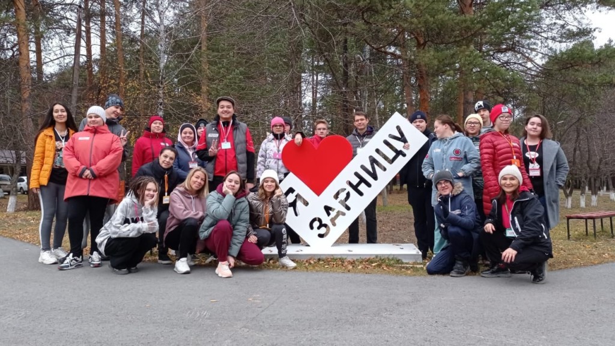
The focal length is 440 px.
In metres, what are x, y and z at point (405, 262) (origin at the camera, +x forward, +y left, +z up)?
(5.30, -1.19, -1.09)

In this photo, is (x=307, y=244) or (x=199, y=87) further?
(x=199, y=87)

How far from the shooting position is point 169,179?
5391mm

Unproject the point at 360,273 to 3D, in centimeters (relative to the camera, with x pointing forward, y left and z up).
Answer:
(480, -59, -111)

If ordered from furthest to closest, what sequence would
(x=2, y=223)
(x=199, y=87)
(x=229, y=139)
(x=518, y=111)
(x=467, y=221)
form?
(x=518, y=111)
(x=199, y=87)
(x=2, y=223)
(x=229, y=139)
(x=467, y=221)

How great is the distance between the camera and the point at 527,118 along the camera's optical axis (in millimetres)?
5273

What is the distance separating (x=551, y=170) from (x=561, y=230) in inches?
316

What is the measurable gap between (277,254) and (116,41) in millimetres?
13788

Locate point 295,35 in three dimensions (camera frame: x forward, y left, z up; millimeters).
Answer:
(10234, 289, 3225)

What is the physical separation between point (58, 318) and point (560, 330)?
142 inches

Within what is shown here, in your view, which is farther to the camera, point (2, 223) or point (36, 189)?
point (2, 223)

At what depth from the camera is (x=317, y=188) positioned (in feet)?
20.0

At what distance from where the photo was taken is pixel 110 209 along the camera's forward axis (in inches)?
223

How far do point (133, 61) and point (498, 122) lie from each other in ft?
42.5

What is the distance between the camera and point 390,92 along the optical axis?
48.2 ft

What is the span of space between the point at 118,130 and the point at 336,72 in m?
7.93

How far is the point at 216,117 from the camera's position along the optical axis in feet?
19.2

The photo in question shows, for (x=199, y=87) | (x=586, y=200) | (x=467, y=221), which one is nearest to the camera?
(x=467, y=221)

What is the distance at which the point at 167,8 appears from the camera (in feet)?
37.1

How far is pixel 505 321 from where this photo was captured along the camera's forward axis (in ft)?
10.5

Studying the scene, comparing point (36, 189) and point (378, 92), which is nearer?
point (36, 189)

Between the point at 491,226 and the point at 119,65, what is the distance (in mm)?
13836

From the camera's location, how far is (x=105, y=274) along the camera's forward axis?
466cm
